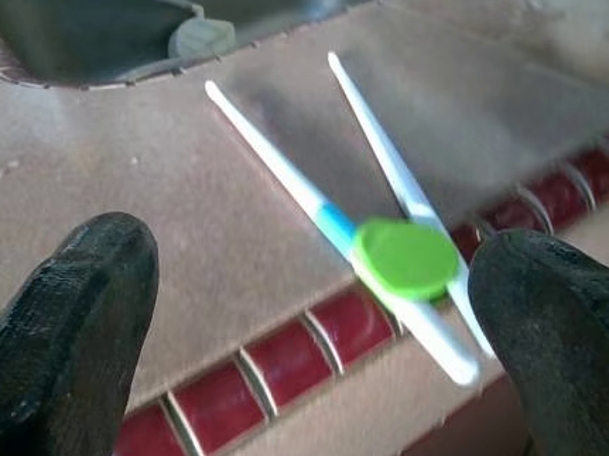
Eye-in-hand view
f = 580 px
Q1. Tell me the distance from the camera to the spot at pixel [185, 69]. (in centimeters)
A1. 25.1 centimetres

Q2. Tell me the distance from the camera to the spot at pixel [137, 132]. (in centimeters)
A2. 21.7 centimetres

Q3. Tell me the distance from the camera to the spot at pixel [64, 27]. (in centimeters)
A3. 49.2 centimetres

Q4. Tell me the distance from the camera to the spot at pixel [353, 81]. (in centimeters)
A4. 23.0 centimetres

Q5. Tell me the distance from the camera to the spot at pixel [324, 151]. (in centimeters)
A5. 19.6 centimetres

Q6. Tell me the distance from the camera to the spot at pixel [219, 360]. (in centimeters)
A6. 13.8 centimetres

